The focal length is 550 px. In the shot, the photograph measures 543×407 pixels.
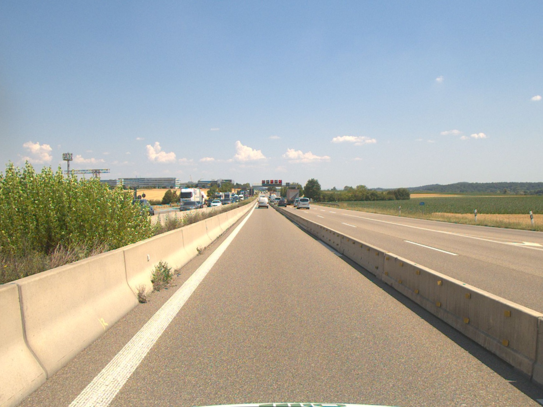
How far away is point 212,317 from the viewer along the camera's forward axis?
24.2 feet

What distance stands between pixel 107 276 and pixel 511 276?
8.65m

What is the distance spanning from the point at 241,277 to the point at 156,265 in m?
2.02

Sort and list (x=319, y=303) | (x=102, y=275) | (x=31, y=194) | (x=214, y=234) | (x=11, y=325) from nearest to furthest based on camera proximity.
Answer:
1. (x=11, y=325)
2. (x=102, y=275)
3. (x=319, y=303)
4. (x=31, y=194)
5. (x=214, y=234)

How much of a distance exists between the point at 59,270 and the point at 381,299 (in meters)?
4.99

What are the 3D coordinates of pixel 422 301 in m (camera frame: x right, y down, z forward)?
(2.24, 1.40, 8.17)

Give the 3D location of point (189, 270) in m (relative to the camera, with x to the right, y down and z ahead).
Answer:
(-1.84, 1.43, 12.30)

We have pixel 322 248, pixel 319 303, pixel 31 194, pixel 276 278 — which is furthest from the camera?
pixel 322 248

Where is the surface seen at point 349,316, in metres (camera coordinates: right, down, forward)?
(1.07, 1.47, 7.49)

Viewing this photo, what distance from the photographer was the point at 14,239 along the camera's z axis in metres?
8.53

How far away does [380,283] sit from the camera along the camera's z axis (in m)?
10.4

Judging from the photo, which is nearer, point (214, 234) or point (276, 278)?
point (276, 278)

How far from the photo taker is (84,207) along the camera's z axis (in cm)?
905

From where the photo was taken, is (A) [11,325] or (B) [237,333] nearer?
(A) [11,325]

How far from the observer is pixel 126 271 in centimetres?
805

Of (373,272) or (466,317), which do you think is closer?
(466,317)

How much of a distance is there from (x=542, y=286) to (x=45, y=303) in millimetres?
8935

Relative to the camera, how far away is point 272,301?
8417 millimetres

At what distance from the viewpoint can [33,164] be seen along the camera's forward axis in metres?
10.1

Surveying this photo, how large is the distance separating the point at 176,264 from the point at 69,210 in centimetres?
346

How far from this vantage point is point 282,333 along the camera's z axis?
6.45 meters

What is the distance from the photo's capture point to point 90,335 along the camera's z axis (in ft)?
19.1

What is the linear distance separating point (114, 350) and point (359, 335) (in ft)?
9.01
